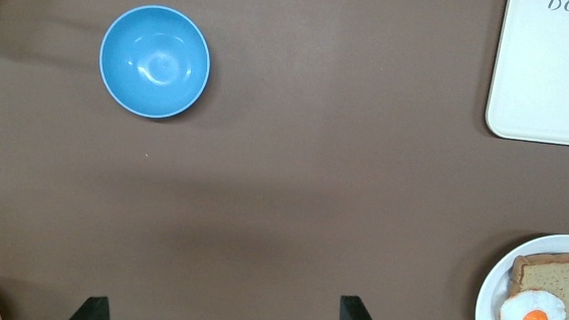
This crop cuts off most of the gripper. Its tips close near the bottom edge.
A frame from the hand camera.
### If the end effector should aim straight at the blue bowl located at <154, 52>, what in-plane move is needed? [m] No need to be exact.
0.12 metres to the left, then 0.17 metres up

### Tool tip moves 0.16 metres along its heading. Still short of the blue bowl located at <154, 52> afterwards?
yes

